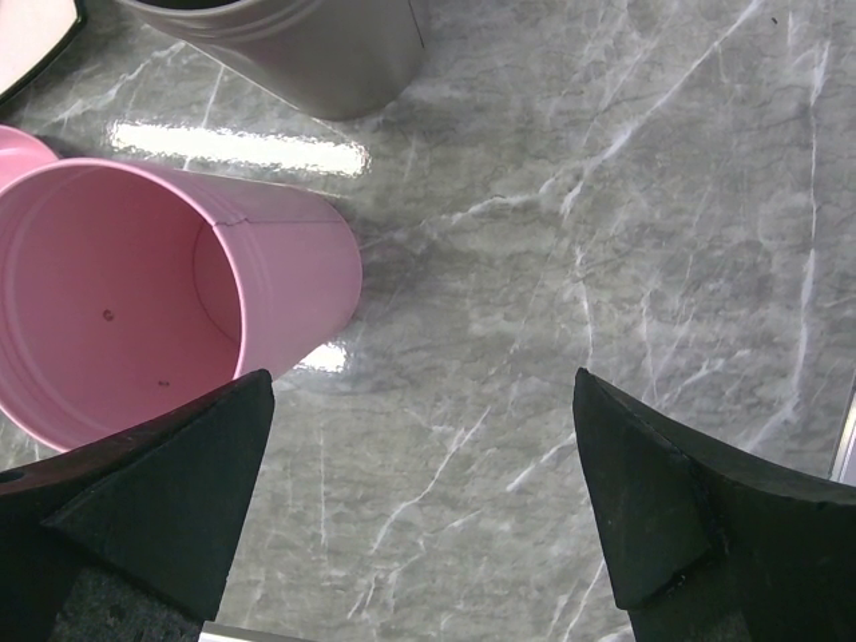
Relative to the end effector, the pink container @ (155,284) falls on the left.
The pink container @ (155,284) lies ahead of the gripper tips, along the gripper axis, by 11.2 cm.
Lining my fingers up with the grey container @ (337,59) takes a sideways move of 3.7 cm left.
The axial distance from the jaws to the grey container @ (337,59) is 13.8 cm.
